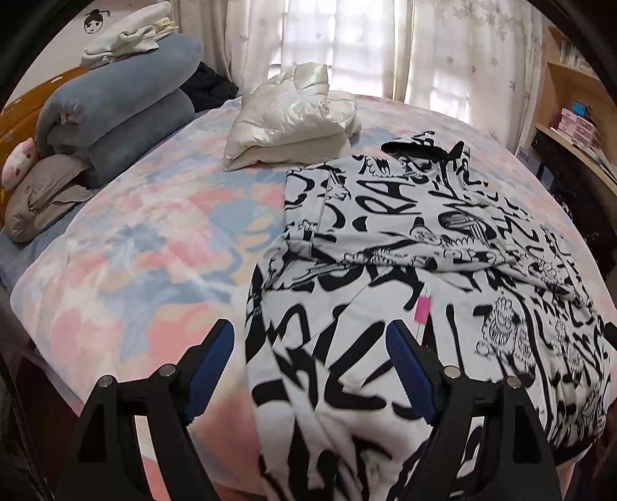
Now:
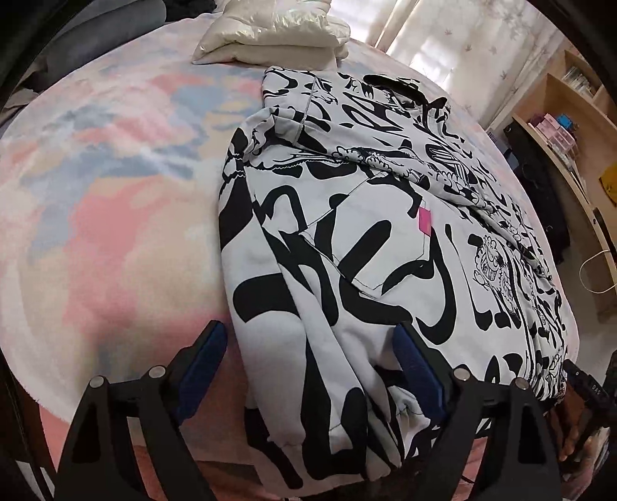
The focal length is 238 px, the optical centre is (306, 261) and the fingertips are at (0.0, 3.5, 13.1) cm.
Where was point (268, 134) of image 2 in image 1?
[286, 255]
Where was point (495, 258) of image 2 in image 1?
[509, 318]
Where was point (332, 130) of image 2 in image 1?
[338, 240]
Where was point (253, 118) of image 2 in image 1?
[269, 249]
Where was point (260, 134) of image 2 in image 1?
[278, 261]
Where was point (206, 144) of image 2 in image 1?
[241, 269]
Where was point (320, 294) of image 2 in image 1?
[308, 390]
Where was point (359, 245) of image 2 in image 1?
[351, 349]
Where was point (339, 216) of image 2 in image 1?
[339, 325]
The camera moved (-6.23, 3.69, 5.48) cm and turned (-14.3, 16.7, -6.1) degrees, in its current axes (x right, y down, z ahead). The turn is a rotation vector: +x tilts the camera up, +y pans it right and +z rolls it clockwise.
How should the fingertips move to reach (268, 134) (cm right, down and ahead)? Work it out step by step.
Match in image 1: (286, 255)
Lens distortion: too large to triangulate
Depth: about 19.3 cm
Right of the camera: about -3.5 cm
Down from the camera: about -11.6 cm
Offset = (right, down, depth) - fingertips = (-3.5, -11.6, 19.3) - (0.0, 3.5, 13.1) = (-3.5, -15.1, 6.2) cm
Would the fingertips close on that exact spot? no
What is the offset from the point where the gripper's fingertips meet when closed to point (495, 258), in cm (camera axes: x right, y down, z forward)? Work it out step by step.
Match in image 1: (509, 318)
Lens distortion: large, but it has little effect on this depth
Without the rotation = (509, 318) rotated by (14.3, -16.7, 6.1) degrees = (404, 267)
Shift in x = 404 - 495 = -91 px
Pixels from centre = 404 - 306 = 98 px
Depth = (focal length * move right - pixels from centre * move ahead) / shift = (238 * (-6.23) - 98 * 5.48) / (-91) = (-1482.74 - 537.04) / (-91) = -2019.78 / (-91) = 22.2 cm
Right of the camera: about 23.0 cm
Down from the camera: about -0.4 cm
Offset = (right, down, depth) - fingertips = (23.0, -0.4, 22.2) - (0.0, 3.5, 13.1) = (23.0, -3.9, 9.1) cm
Would the fingertips close on that exact spot? no
